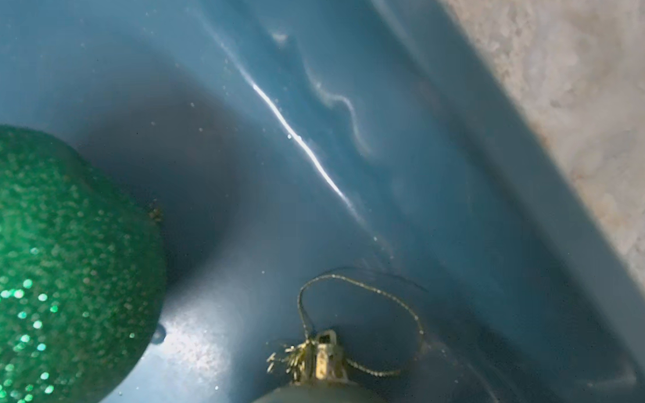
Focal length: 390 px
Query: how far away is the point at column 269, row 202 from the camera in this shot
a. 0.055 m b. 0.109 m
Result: b.
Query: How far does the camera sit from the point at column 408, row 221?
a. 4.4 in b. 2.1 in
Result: a.
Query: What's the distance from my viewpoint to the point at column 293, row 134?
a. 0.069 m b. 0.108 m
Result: b.
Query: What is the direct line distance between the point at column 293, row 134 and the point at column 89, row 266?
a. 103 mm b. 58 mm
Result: b.
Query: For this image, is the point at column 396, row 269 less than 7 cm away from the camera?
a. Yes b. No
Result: b.
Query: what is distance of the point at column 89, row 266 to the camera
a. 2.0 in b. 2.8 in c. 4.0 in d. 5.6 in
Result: b.
